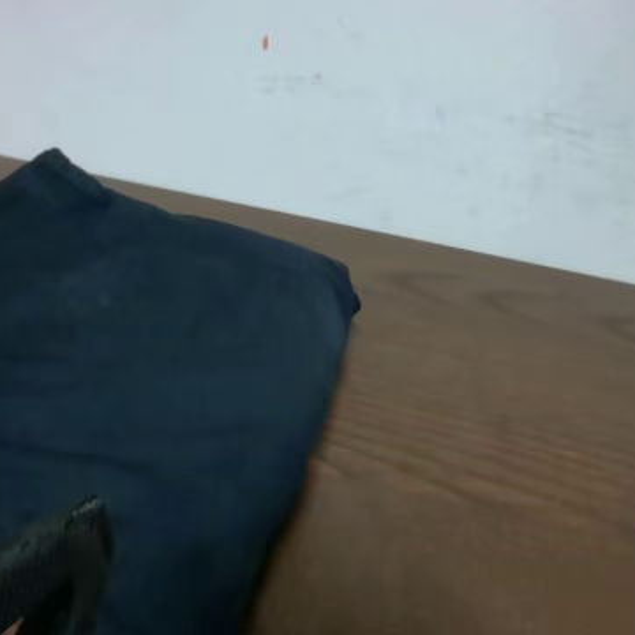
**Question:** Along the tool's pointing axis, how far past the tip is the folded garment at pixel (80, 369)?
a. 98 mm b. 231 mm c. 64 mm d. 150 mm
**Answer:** d

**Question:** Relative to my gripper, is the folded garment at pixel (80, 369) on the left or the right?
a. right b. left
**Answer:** b

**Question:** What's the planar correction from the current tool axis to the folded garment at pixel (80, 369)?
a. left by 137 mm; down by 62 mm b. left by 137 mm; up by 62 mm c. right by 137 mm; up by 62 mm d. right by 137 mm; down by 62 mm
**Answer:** a

